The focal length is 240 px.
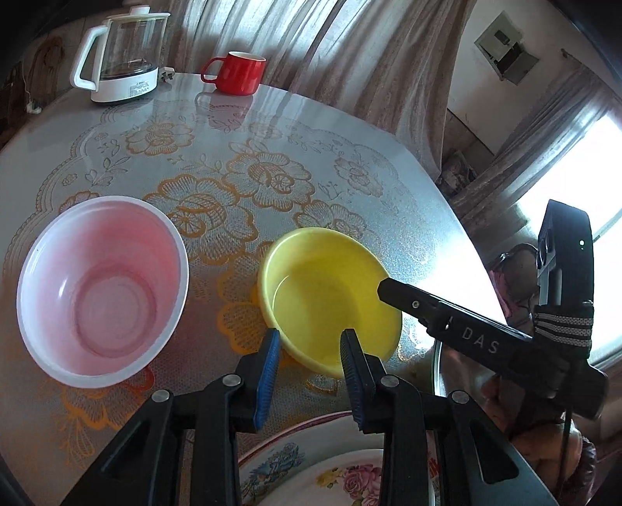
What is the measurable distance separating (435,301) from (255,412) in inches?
4.96

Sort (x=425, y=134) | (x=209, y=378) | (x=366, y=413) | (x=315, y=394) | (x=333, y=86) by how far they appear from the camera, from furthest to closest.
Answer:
(x=425, y=134), (x=333, y=86), (x=315, y=394), (x=209, y=378), (x=366, y=413)

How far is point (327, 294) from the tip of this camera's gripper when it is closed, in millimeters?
81

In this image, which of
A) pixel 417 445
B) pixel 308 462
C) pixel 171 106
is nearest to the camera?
pixel 417 445

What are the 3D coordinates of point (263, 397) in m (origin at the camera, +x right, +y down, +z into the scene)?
(-0.016, 0.045, 0.076)

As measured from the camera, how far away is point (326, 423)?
4.51 inches

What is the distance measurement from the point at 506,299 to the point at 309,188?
2007mm

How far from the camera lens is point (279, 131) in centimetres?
34.0

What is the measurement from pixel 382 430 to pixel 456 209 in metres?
2.48

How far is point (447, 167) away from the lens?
2.06 m

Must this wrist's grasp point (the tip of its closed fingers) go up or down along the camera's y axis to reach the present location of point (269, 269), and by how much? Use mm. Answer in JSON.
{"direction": "up", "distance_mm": 37}

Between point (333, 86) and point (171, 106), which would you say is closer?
point (171, 106)

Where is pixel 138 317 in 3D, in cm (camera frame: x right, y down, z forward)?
(-11.9, 3.2, 13.4)

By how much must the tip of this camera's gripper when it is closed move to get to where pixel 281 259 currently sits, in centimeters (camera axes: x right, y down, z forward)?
(-2.0, -4.4, 4.3)

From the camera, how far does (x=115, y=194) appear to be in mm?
165

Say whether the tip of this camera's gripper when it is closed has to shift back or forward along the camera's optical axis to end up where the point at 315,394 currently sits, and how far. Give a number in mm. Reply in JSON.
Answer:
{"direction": "forward", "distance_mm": 33}

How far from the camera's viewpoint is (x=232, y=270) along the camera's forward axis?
18.6 cm

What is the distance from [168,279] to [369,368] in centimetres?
11.6

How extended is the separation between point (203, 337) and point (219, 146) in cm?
23.7

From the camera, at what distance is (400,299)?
0.526 ft

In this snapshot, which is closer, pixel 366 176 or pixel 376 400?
pixel 376 400

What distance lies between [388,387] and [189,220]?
0.20 meters

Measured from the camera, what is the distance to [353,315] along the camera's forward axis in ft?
0.68

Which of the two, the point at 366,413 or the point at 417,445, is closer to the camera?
the point at 417,445

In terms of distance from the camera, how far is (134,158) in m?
0.19

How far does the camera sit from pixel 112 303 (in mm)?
128

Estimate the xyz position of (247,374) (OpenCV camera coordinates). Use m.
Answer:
(-0.023, 0.039, 0.083)
